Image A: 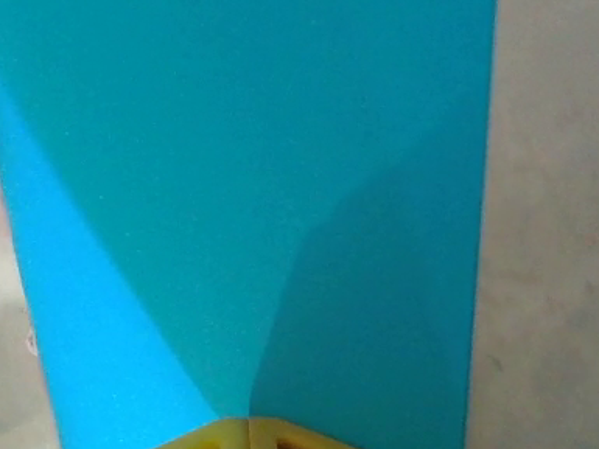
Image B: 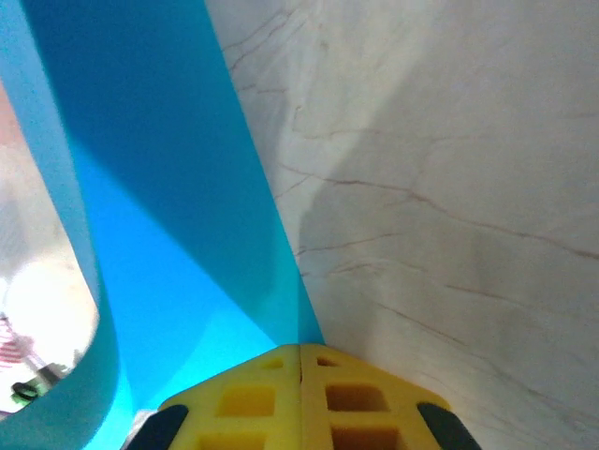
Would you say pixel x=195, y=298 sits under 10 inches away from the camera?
Yes

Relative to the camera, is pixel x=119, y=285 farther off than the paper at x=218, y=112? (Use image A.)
Yes

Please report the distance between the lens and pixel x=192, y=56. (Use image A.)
About 3.0 inches

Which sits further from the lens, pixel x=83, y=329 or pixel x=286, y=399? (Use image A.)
Pixel x=83, y=329

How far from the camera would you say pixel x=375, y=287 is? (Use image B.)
About 2.8 inches

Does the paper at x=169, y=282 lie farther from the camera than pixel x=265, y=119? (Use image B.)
Yes

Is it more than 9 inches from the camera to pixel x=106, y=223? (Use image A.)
No

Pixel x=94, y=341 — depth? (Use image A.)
About 4.7 inches

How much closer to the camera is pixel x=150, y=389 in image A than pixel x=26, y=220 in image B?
5.0 inches

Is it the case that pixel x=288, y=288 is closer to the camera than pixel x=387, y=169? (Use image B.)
No

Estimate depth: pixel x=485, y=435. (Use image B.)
About 2.6 inches

